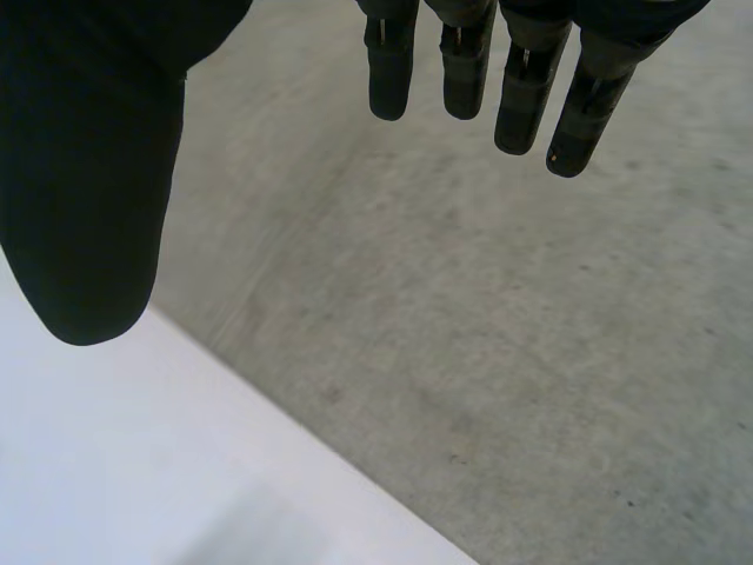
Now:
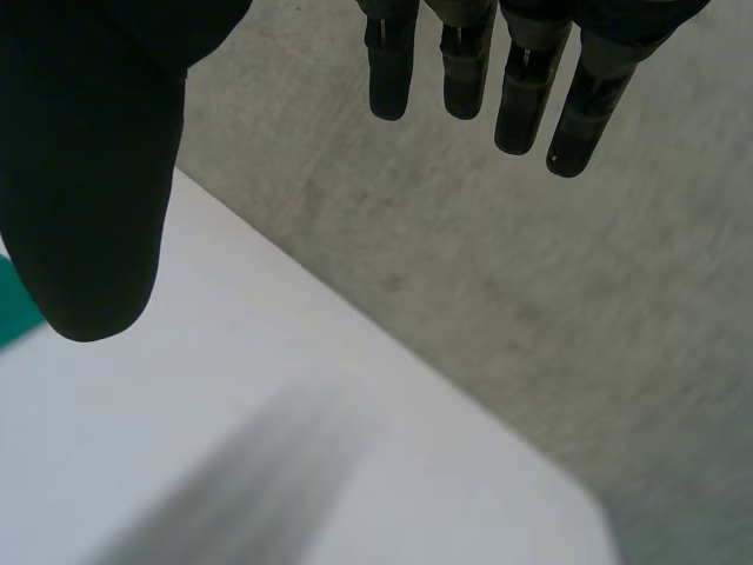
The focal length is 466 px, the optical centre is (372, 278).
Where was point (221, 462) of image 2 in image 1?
out of view
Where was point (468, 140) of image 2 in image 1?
[400, 262]
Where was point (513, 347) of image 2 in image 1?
[451, 458]
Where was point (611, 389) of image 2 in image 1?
[546, 497]
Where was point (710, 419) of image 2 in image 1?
[640, 525]
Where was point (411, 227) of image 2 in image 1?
[349, 341]
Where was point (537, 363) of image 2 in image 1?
[474, 473]
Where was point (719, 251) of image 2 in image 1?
[627, 362]
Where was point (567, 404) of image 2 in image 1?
[506, 514]
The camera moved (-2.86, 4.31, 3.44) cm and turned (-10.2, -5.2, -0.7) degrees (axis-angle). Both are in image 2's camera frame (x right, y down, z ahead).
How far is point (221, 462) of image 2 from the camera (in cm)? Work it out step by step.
In image 1: out of view, so can't triangulate
Depth by eye ≈ 34.9 cm
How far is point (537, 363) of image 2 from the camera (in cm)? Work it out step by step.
In image 1: (474, 473)
Lens distortion: small
Corrected for the turn = (474, 473) rotated by (10.2, 5.2, 0.7) degrees = (510, 386)
Disparity in x = 510 − 537 = -27 px
Pixels from centre = 510 − 372 = 138 px
Depth = (focal length × move right − pixels from centre × move ahead) ÷ disparity = (466 × (-2.86) − 138 × 3.44) ÷ (-27) = (-1332.76 − 474.72) ÷ (-27) = -1807.48 ÷ (-27) = 66.9 cm
